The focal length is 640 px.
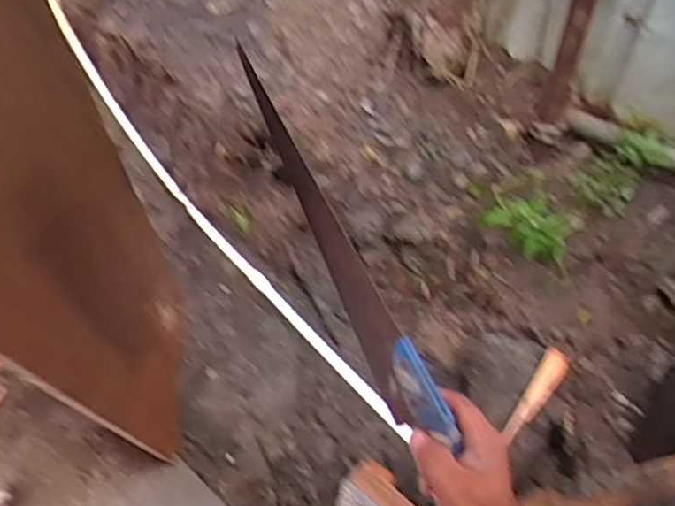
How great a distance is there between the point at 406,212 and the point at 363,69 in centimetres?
33.2

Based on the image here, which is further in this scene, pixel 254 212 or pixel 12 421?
pixel 254 212

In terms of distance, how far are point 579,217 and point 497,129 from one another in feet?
0.850

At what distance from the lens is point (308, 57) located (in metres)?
1.420

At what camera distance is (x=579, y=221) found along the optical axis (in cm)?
129.7

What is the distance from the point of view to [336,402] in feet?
4.639

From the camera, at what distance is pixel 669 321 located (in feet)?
3.845

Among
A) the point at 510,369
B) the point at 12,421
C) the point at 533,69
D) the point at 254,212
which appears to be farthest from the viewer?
the point at 254,212

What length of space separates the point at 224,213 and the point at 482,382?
71.6 centimetres

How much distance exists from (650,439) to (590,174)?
52.9 centimetres

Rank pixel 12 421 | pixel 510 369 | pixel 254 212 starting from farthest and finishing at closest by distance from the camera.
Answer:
pixel 254 212 → pixel 510 369 → pixel 12 421

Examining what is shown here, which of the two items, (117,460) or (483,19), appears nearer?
(117,460)

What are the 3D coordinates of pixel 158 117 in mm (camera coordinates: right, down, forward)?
(-442, -336, 1578)

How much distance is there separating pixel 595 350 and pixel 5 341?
3.566ft

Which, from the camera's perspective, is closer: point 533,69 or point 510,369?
point 510,369

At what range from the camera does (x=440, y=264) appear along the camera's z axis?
1441mm

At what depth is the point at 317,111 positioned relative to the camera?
54.96 inches

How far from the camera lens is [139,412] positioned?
0.897 metres

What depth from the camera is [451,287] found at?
1.451 meters

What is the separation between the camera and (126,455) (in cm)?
104.4

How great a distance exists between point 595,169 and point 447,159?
1.016ft

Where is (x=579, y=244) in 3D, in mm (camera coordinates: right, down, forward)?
(497, -17, 1299)

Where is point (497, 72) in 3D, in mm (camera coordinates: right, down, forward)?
(345, -387, 1367)
